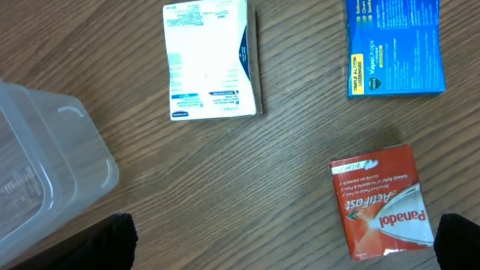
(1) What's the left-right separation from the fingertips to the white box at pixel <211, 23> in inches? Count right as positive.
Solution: -2.6
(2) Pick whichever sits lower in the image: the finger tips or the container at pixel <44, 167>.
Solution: the finger tips
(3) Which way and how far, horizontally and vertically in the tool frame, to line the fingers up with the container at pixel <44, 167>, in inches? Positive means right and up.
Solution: (-7.0, -2.4)
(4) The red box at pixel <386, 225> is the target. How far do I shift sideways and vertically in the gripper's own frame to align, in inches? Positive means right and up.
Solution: (3.5, -4.9)
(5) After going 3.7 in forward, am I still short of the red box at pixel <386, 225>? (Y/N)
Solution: Y
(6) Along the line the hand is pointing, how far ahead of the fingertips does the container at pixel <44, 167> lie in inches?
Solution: 4.9
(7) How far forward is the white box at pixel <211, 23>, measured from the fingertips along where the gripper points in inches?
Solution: 8.8
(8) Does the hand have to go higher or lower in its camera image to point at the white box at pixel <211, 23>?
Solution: up
